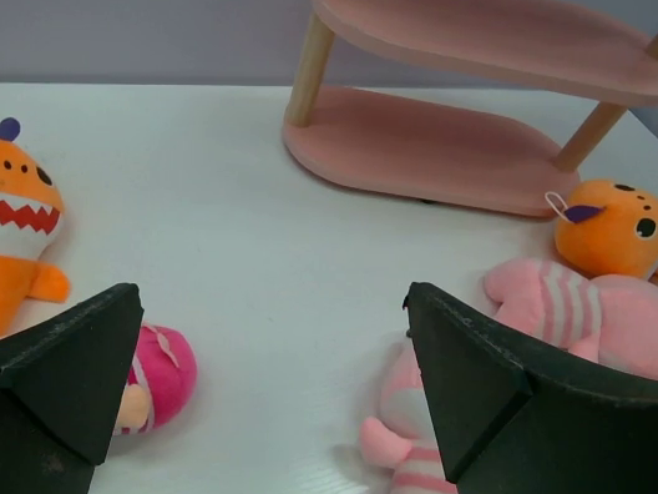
Prompt: How should the gripper move sideways to line up with the shelf board at (415, 18): to the left or to the right?
(A) right
(B) left
Response: (A) right

Prompt: Is 6 inches of forward travel too little to carry the fingertips to the point where they line up with the shelf board at (415, 18)?
(A) No
(B) Yes
Response: (B) Yes

